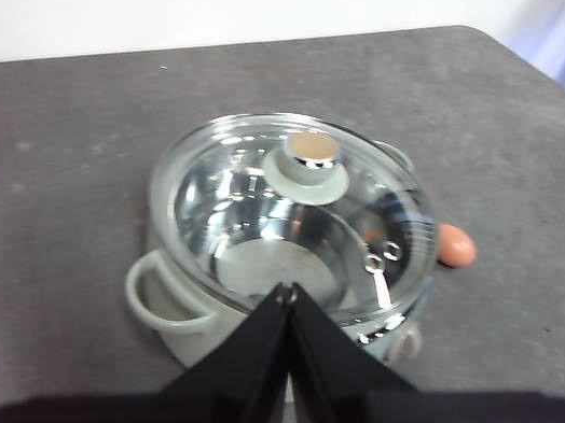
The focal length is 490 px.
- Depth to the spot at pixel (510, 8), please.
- 1.169 metres.
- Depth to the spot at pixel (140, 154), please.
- 0.609 metres.
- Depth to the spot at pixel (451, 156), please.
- 0.733 metres.
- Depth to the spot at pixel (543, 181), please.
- 0.729 metres.
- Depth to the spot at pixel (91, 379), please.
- 0.408 metres.
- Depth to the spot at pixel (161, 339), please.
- 0.443 metres.
